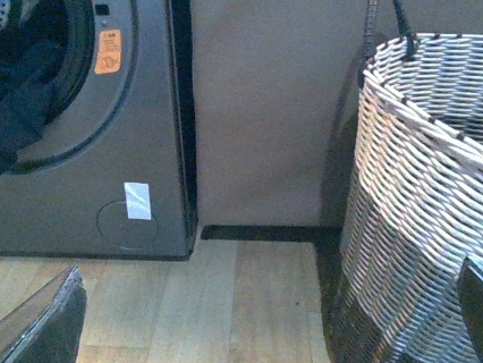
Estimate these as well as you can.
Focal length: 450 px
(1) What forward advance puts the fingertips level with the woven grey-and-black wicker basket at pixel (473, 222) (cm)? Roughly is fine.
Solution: 24
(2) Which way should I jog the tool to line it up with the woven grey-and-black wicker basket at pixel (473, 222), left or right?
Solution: right
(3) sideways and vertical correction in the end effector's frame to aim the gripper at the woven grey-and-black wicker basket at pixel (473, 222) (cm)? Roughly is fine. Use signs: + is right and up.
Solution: (21, -16)
